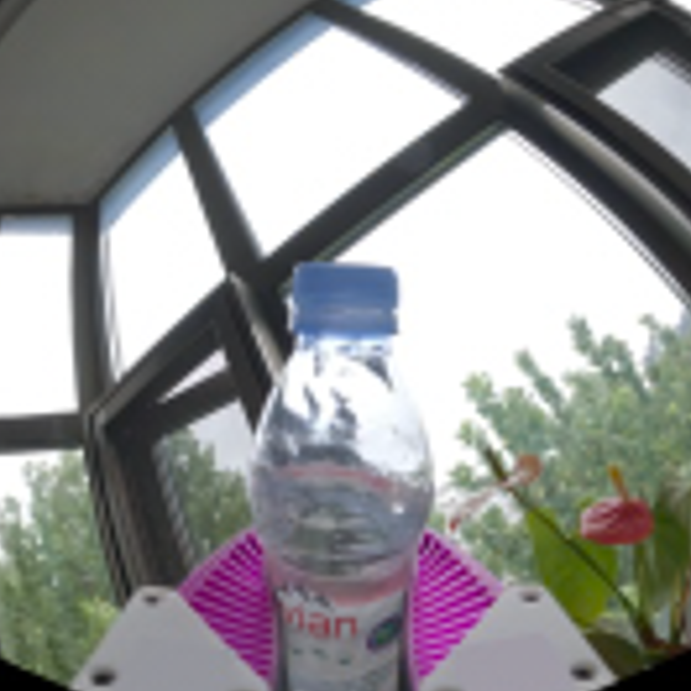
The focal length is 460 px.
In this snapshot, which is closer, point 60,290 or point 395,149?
point 395,149

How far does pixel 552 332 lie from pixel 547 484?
0.248 metres

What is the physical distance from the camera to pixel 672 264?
1.998 ft

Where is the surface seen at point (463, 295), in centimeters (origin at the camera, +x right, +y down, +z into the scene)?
(21.2, -8.9, 80.4)

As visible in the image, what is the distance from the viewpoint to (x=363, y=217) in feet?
3.104

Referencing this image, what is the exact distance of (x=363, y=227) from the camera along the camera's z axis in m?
0.955

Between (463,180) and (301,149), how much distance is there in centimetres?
50.3

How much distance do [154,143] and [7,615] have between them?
69.19 inches

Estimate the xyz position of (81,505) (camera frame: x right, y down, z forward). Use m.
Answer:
(-0.691, 0.421, 1.003)

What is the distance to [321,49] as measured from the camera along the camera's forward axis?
4.286 feet

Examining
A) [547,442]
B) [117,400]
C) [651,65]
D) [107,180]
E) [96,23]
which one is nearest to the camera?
[547,442]

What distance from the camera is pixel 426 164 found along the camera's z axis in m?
0.912

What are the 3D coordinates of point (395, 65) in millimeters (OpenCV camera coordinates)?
(143, -783, 1105)

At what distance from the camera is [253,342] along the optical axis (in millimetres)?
850

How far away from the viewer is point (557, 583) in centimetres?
34.3

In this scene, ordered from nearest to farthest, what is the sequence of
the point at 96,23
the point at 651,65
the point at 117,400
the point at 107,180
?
1. the point at 651,65
2. the point at 117,400
3. the point at 96,23
4. the point at 107,180

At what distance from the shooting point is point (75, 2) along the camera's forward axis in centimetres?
104.2

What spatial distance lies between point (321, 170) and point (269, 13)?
0.934 m

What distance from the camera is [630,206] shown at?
66.8 centimetres

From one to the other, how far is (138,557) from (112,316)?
0.826 metres

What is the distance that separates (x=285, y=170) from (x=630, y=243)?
882 millimetres

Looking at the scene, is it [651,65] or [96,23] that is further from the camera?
[96,23]

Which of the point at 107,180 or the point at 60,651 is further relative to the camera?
the point at 107,180
